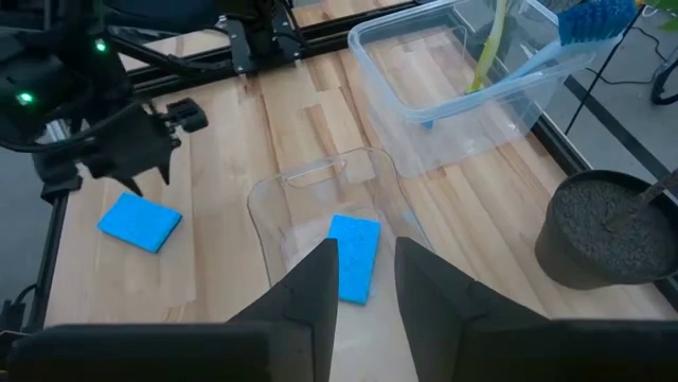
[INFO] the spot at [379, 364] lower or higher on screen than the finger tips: Lower.
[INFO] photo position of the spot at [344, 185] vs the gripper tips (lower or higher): Higher.
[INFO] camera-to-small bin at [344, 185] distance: 0.496 m.
